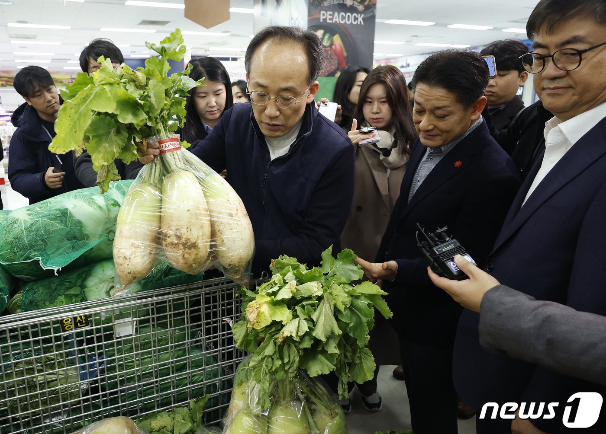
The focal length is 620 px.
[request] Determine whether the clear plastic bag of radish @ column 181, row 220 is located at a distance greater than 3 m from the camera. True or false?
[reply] False.
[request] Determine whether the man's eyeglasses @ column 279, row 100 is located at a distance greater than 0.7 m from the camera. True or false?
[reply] True.
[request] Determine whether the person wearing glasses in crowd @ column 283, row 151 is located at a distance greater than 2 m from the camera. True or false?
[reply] False.
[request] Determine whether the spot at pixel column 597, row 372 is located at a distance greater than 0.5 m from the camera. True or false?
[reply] True.
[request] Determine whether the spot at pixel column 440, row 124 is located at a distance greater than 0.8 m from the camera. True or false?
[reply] True.
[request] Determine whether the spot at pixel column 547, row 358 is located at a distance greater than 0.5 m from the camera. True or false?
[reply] True.
